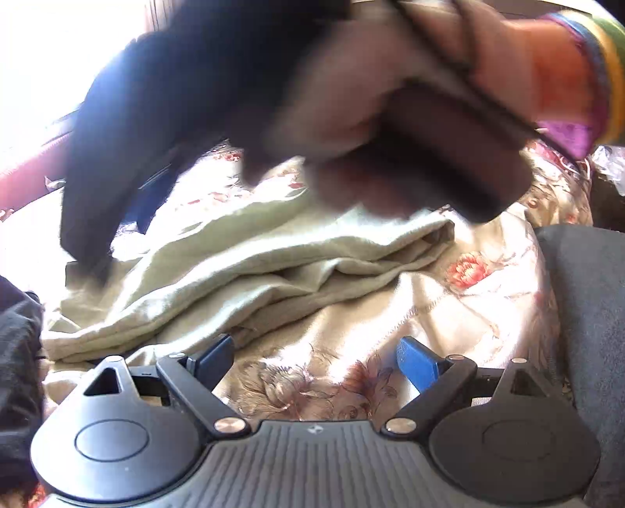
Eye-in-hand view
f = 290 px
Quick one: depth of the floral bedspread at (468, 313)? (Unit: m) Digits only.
0.182

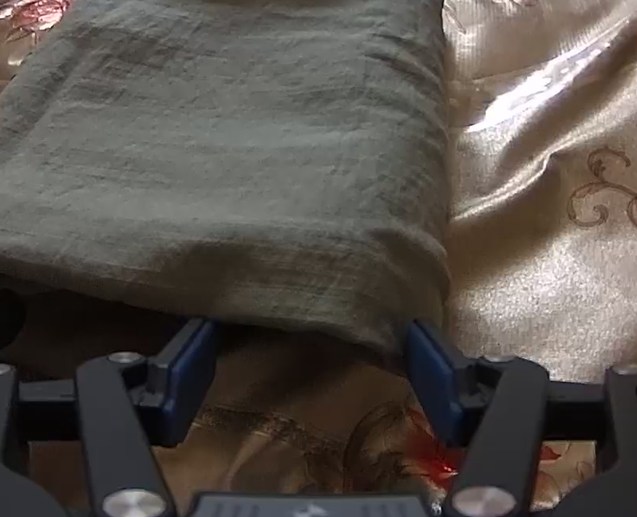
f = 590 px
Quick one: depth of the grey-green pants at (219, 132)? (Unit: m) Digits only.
0.214

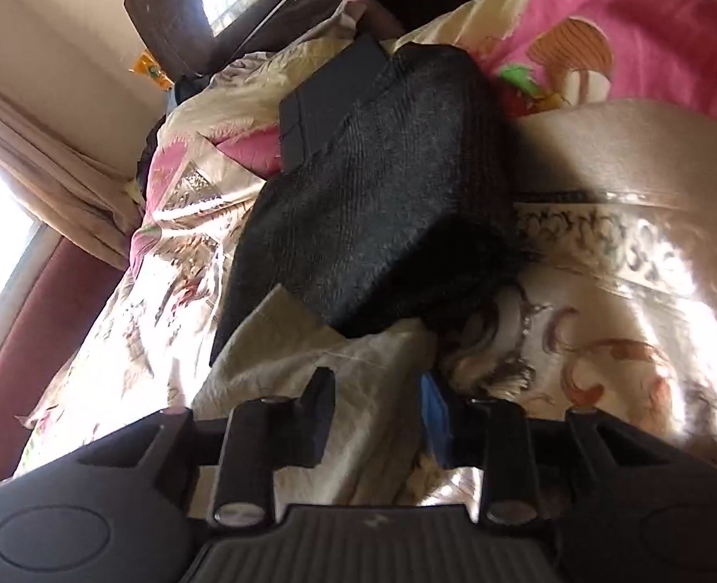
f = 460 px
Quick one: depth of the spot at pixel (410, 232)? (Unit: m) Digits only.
0.185

